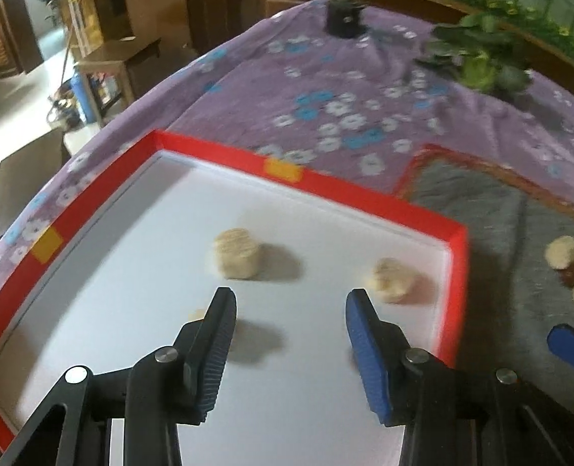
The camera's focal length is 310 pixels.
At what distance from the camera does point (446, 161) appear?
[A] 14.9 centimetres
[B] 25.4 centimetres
[B]
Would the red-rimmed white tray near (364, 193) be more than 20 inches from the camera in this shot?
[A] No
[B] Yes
[A]
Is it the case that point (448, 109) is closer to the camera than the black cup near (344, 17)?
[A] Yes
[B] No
[A]
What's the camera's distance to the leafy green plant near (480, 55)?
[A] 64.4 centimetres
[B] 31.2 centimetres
[B]
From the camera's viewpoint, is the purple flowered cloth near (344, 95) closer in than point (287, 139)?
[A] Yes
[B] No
[B]
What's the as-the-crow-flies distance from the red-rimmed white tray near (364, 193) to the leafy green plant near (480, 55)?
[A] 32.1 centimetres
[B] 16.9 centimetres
[A]
